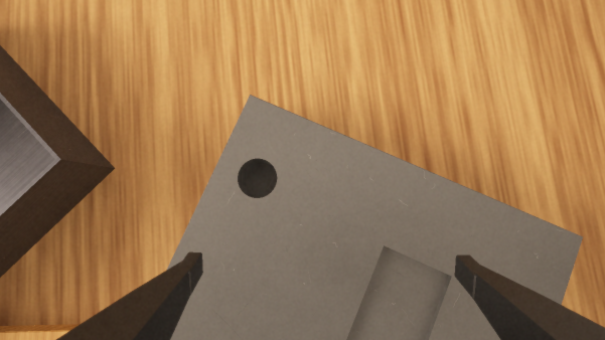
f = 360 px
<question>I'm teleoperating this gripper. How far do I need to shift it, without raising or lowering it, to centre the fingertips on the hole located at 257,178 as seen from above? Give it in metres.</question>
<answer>0.05</answer>
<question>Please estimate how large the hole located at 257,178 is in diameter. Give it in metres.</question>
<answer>0.02</answer>
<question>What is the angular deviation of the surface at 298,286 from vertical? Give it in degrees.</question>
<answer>90</answer>
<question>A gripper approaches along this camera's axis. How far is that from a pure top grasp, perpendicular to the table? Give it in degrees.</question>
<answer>5</answer>
